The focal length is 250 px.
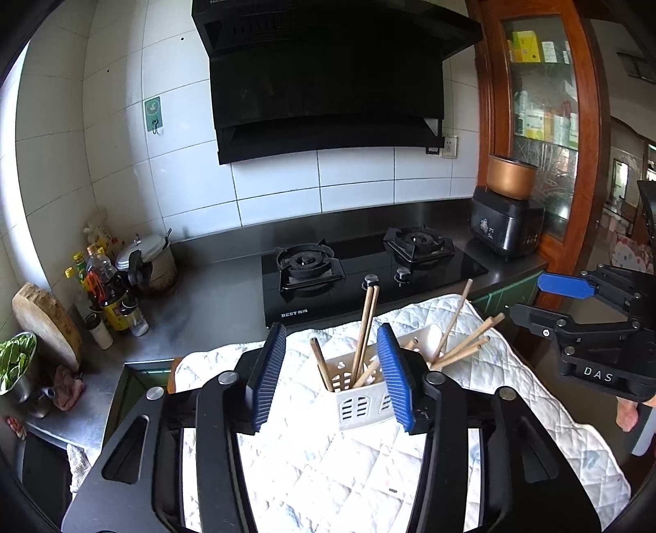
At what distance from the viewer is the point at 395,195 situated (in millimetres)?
1091

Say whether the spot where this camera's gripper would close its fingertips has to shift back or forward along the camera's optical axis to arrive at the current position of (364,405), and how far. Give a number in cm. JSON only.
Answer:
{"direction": "forward", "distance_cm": 19.4}

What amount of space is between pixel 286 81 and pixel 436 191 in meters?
0.846

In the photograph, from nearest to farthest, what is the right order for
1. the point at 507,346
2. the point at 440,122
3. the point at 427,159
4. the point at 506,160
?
the point at 507,346
the point at 506,160
the point at 440,122
the point at 427,159

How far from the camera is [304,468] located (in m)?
0.304

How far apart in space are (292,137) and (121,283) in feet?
2.491

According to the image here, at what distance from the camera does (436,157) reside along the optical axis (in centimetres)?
104.4

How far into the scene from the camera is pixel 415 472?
278 mm

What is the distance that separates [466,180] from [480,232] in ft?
1.305

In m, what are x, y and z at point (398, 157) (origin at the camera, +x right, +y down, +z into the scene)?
(0.292, -0.470, 1.003)

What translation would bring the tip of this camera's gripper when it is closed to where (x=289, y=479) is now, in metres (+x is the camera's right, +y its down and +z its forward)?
(-0.065, 0.299, 0.155)

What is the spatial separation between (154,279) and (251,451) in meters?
0.702

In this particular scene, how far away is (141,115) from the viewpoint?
0.638 metres

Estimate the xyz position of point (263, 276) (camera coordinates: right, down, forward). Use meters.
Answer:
(-0.234, 0.037, 0.853)

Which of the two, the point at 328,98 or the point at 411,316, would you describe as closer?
the point at 411,316

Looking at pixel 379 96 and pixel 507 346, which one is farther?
pixel 379 96

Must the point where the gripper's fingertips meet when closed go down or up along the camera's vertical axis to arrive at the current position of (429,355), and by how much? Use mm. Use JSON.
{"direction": "down", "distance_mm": 120}

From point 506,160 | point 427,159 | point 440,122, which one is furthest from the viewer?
point 427,159

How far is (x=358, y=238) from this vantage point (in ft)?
3.540

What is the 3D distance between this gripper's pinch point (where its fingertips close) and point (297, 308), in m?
0.582

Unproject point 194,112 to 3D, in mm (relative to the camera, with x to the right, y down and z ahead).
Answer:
(-508, -566, 711)

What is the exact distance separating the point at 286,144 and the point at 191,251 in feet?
1.868

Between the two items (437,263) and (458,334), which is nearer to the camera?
(458,334)

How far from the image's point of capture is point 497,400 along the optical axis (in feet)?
0.206

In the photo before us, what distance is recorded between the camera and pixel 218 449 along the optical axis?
0.158 ft

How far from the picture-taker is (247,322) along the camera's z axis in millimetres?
661

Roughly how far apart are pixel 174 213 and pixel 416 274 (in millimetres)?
949
